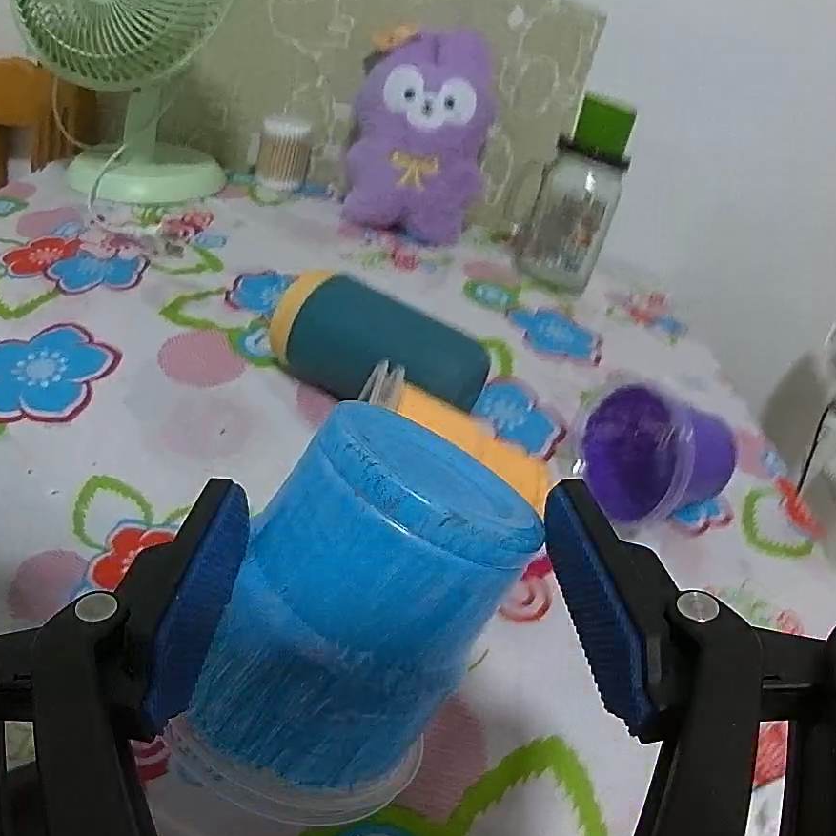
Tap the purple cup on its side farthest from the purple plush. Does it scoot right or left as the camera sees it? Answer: left
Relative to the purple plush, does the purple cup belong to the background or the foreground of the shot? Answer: the foreground
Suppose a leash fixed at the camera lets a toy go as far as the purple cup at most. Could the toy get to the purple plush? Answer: no
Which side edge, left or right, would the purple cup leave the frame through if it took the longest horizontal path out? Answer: left
